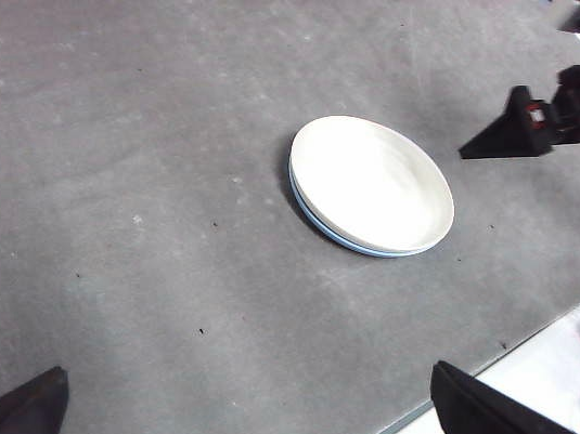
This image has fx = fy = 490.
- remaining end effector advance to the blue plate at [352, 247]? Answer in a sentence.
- The approach-axis offset between the TCP and the blue plate at [352, 247] is 0.390 m.
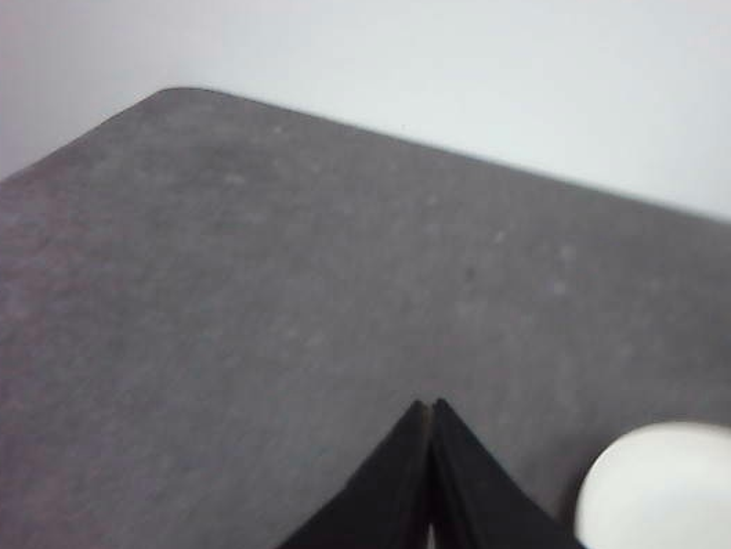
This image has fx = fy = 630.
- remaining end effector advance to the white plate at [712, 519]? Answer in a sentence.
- The approach-axis offset between the TCP and the white plate at [712, 519] is 0.162 m.
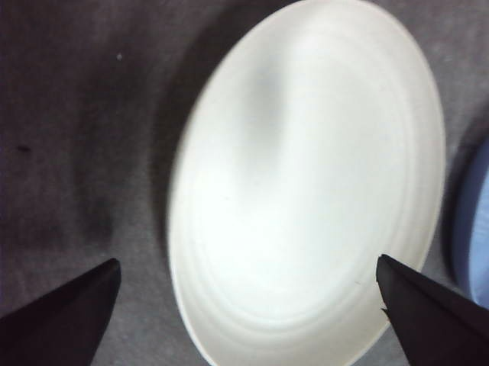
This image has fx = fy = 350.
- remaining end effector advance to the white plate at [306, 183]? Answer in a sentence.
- The approach-axis offset between the TCP and the white plate at [306, 183] is 0.079 m.
